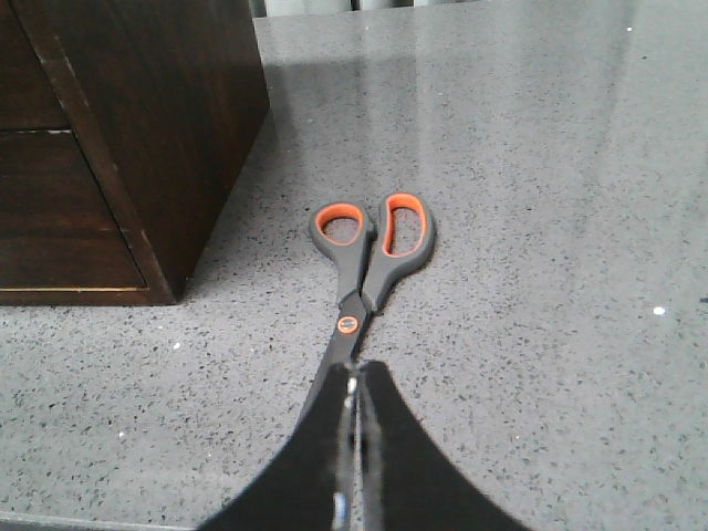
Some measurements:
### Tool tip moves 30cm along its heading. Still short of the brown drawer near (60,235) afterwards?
No.

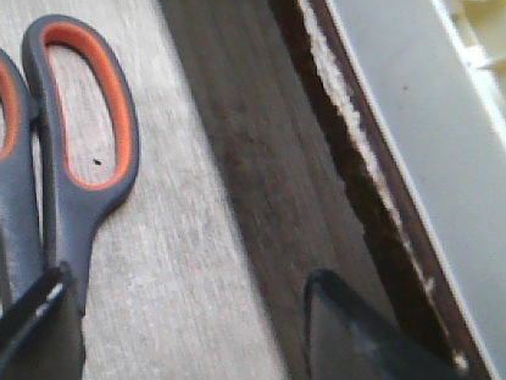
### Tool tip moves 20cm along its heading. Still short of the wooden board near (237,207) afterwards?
No.

